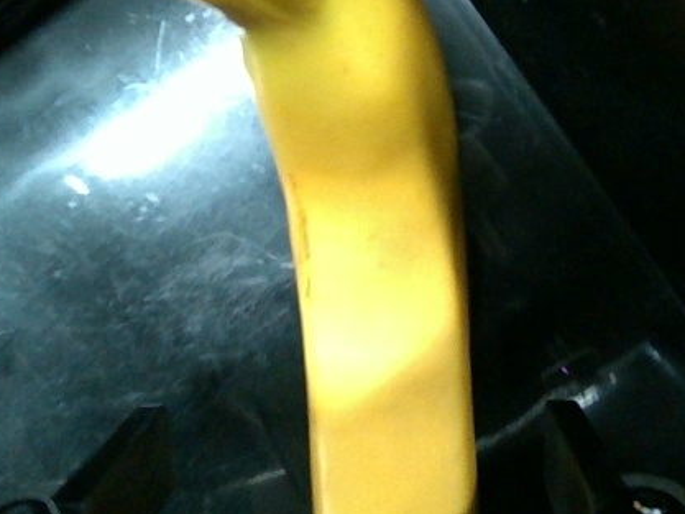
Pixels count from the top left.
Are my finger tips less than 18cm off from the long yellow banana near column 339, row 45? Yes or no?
yes
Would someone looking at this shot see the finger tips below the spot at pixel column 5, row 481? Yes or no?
no
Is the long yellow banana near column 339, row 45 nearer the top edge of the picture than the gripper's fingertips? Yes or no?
yes
